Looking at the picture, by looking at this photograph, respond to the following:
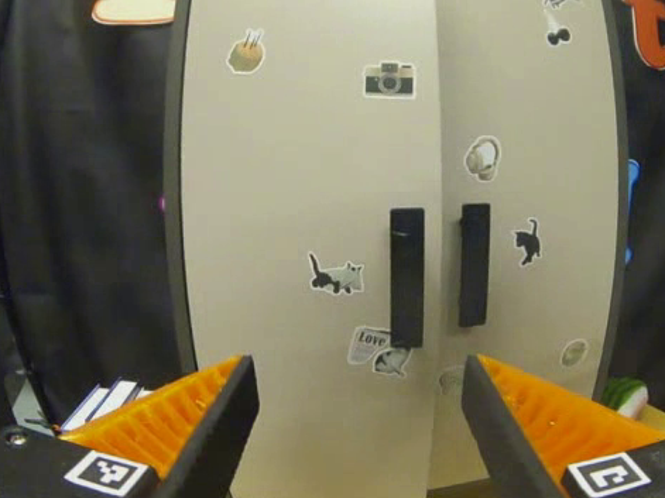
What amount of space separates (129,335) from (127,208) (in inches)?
10.78

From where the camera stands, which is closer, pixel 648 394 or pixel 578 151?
pixel 578 151

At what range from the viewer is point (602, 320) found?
0.46 metres

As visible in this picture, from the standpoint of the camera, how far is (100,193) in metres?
0.72

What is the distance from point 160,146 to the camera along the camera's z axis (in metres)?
0.71

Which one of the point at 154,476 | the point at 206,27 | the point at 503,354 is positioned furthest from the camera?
the point at 503,354

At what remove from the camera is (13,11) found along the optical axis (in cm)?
56.9

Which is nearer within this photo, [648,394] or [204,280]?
[204,280]

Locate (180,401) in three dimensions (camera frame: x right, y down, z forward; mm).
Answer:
(-45, 54, 124)

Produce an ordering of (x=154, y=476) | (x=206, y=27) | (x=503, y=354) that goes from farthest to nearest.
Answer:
(x=503, y=354), (x=206, y=27), (x=154, y=476)

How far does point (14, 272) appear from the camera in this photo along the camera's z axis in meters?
0.68

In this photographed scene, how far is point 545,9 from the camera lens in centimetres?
38.4

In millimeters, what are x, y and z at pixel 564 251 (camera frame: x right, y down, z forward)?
(245, 12, 439)

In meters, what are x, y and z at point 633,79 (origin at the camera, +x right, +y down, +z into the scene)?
(0.620, -0.365, 0.712)

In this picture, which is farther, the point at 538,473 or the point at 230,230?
the point at 230,230

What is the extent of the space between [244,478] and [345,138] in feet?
1.43

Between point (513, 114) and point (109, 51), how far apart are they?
2.228 feet

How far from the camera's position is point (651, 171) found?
0.78 metres

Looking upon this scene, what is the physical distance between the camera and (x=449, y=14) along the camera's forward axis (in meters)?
0.38

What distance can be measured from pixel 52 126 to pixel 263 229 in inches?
21.83

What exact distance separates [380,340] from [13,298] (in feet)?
2.25

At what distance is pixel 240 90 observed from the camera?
1.256 ft
